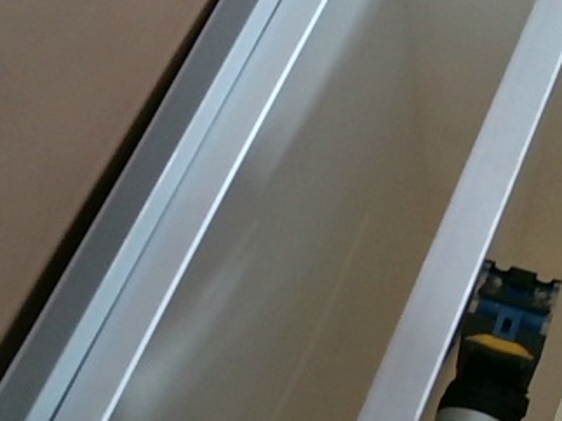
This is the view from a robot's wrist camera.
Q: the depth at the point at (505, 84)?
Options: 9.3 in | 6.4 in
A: 6.4 in
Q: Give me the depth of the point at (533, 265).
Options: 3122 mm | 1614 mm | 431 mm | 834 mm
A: 431 mm
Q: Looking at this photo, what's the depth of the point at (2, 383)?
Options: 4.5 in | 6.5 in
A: 6.5 in
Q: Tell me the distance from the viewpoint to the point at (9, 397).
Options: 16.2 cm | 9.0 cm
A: 16.2 cm
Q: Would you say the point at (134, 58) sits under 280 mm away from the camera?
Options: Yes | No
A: Yes
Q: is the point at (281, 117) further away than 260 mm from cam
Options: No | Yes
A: No
